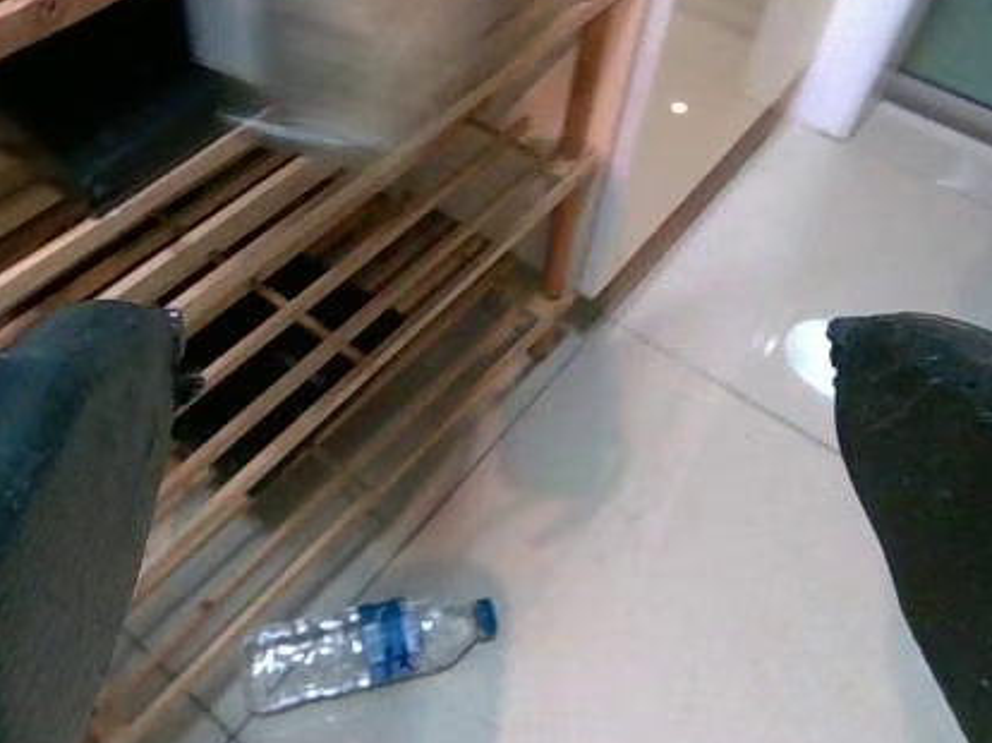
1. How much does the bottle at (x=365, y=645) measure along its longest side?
21.4 cm.
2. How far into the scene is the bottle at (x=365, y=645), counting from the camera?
It's 77.3 cm away.
